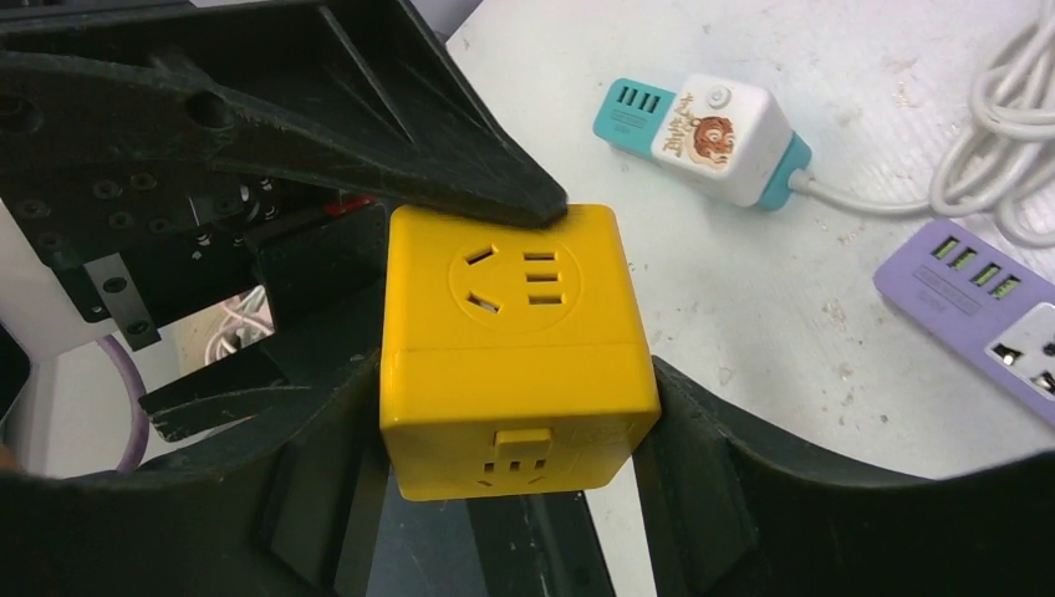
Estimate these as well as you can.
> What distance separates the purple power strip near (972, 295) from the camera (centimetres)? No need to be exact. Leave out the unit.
27
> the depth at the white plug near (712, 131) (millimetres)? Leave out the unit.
305
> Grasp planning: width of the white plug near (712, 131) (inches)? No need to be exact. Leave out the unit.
2
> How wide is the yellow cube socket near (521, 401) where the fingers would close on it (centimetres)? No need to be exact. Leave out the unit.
6
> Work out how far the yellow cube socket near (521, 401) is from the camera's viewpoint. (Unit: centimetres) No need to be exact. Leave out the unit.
11
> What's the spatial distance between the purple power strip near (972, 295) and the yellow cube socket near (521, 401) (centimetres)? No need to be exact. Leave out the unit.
28
